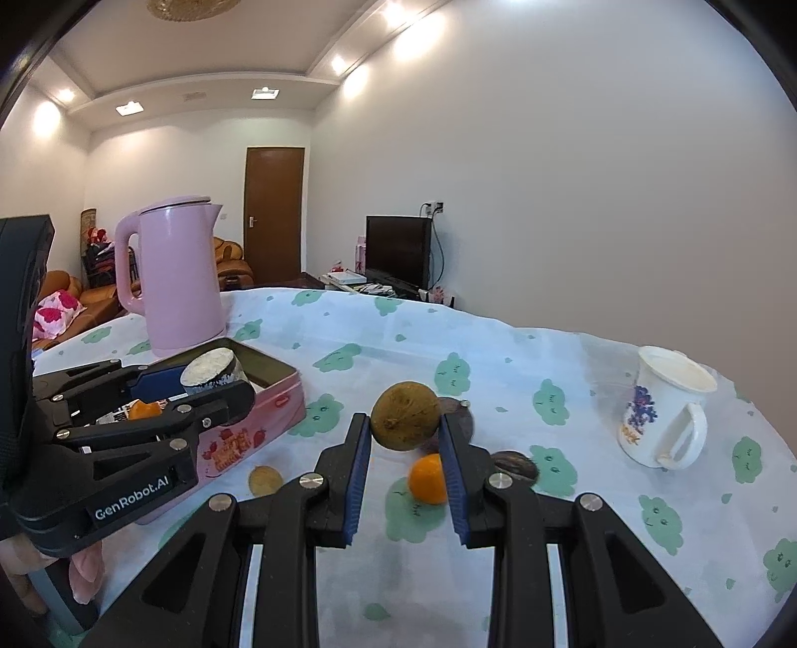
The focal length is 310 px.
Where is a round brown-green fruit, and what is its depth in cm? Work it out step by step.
Position in the image: (405, 417)
Endpoints: (397, 450), (414, 382)
Span in the image = √((414 − 397)² + (450 − 382)²) = 70 px
Actual span ≈ 2.7 cm
Depth = focal length × actual span / span in the image = 310 × 2.7 / 70 = 12.0 cm
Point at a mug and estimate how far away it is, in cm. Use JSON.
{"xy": [660, 419], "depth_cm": 19.5}
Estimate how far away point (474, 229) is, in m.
1.561
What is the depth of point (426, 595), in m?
0.126
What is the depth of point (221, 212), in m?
3.389
